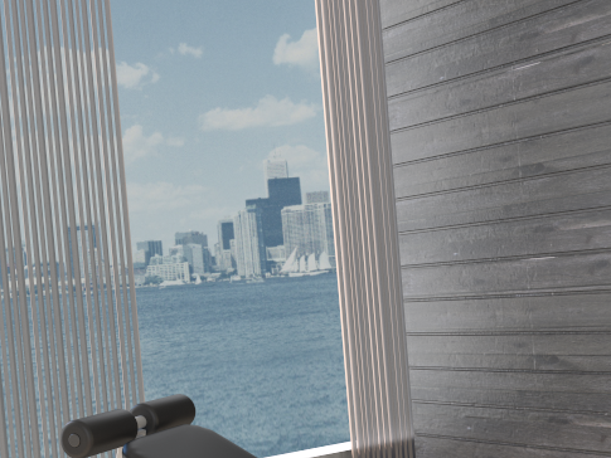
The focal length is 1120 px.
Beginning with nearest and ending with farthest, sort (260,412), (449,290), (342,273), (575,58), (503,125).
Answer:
(575,58)
(503,125)
(449,290)
(342,273)
(260,412)

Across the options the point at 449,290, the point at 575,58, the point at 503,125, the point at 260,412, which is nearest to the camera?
the point at 575,58

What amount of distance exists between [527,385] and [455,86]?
1060mm

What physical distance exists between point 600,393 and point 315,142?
99.8ft

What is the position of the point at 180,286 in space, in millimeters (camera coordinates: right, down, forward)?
(-3699, 1707, 33094)

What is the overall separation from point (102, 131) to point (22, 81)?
0.33 m

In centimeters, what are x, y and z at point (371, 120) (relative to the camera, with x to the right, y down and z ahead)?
(28, -46, 475)

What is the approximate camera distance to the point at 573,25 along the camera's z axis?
347cm

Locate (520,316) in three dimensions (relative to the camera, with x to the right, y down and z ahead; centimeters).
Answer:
(71, 29, 369)

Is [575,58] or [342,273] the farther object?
[342,273]

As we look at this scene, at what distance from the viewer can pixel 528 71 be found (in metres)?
3.63

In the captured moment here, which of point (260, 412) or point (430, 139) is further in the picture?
point (260, 412)

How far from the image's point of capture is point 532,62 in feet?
11.9

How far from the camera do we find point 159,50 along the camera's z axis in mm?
33414

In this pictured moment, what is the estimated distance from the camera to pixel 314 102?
111 feet

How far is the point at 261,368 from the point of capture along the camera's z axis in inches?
1306

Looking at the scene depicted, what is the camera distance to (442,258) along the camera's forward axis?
400 centimetres

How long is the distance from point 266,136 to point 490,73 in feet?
98.2

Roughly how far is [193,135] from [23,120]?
97.4 ft

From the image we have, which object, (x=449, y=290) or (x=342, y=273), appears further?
(x=342, y=273)

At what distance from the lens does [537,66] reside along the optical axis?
11.8ft

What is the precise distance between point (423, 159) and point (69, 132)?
30.0 meters

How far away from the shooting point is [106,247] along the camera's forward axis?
401 cm
